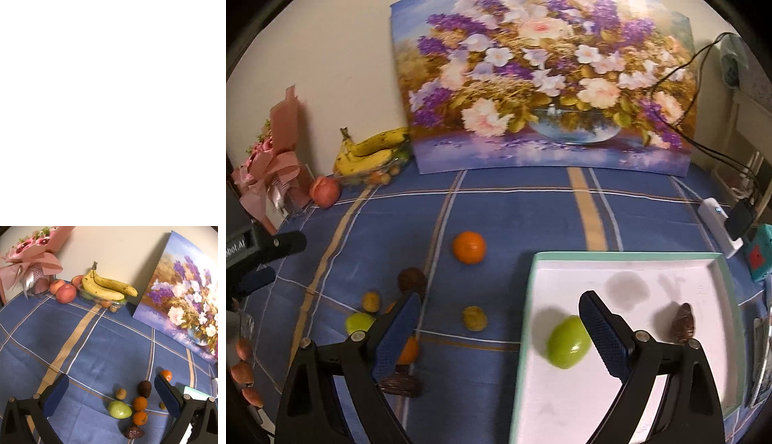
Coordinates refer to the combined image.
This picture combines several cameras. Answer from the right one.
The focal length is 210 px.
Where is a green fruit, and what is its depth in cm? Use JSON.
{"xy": [569, 342], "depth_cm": 15.0}
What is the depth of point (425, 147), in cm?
36.1
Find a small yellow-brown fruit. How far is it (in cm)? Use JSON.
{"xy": [474, 318], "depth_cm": 19.0}
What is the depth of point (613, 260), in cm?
20.9
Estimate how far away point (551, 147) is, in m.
0.338
